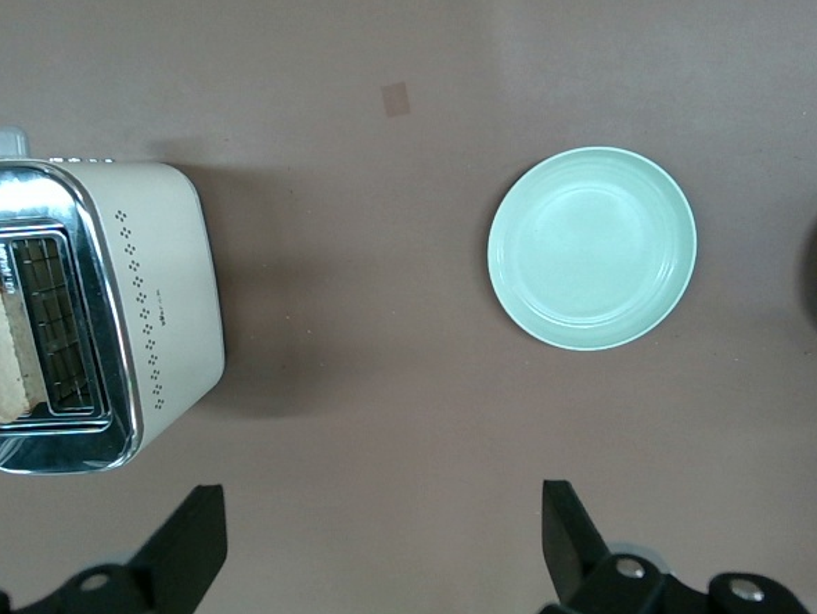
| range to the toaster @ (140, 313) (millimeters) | 426 |
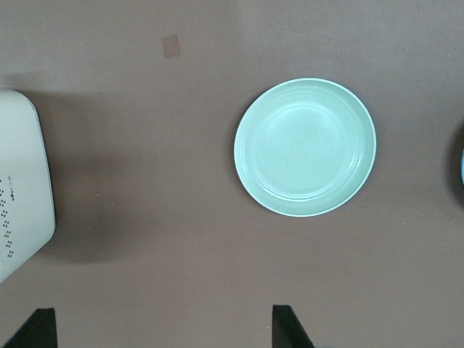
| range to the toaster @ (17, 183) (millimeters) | 468 |
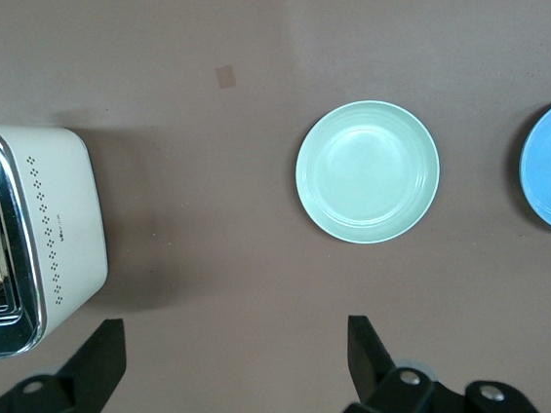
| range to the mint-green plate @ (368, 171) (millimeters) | 538 |
